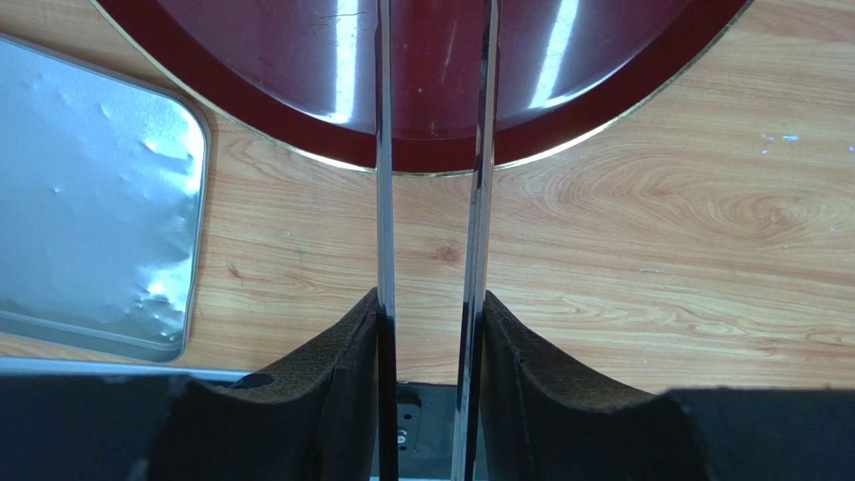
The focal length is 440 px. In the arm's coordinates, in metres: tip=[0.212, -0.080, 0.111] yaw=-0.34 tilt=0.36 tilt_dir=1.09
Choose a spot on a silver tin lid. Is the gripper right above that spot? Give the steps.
Silver tin lid: at (90, 200)
Spot straight below the gripper: (424, 183)
Gap right in the image ~ -0.184 m
Gap up in the image ~ -0.008 m
Image right, in the arm's axes = (cos(yaw), sin(yaw)) = (cos(-0.34), sin(-0.34)) = (0.943, -0.333)
Image up, in the arm's axes = (-sin(yaw), cos(yaw)) = (0.333, 0.943)
Move = gap right * image right + gap up * image up = -0.184 * (0.943, -0.333) + (-0.008) * (0.333, 0.943) = (-0.176, 0.054) m
Goal = tip + move = (0.212, -0.080) + (-0.176, 0.054) = (0.036, -0.026) m
Distance to move = sqrt((-0.176)**2 + 0.054**2) = 0.184 m
Lined up (within 0.02 m)? 0.184 >= 0.02, so no
